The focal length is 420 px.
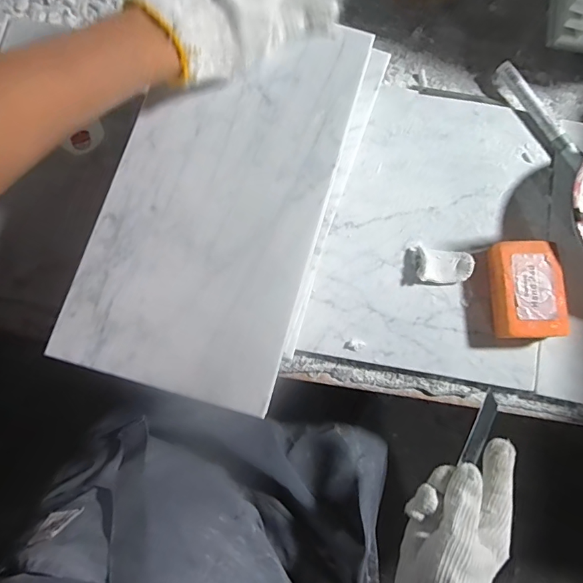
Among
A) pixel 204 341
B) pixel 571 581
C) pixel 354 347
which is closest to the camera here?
pixel 204 341

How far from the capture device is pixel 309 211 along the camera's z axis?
303 mm

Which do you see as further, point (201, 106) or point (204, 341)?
point (201, 106)

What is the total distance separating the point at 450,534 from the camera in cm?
32.9

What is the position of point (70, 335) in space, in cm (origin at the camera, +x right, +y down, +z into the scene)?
(-14.9, 2.9, 28.5)

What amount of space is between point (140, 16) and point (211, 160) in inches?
3.74

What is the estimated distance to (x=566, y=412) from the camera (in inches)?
16.78

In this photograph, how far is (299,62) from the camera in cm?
32.7

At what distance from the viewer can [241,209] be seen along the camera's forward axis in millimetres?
303

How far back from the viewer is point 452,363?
418 mm

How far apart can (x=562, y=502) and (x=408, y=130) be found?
1213 mm

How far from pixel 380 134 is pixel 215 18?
0.222 m

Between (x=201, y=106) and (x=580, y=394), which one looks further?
(x=580, y=394)

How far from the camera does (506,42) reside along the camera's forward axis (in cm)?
49.6

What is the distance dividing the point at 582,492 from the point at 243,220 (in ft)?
4.356

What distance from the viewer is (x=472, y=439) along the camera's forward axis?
36.5cm

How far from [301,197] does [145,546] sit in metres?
0.302

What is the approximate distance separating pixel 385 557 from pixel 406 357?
295 mm

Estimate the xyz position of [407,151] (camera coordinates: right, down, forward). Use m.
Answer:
(0.124, -0.150, 0.452)

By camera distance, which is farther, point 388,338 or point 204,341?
point 388,338

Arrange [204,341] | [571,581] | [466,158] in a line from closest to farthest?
[204,341], [466,158], [571,581]

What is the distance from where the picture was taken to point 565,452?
1.184 m

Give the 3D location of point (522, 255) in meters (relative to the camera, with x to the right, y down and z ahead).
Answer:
(0.221, -0.035, 0.405)
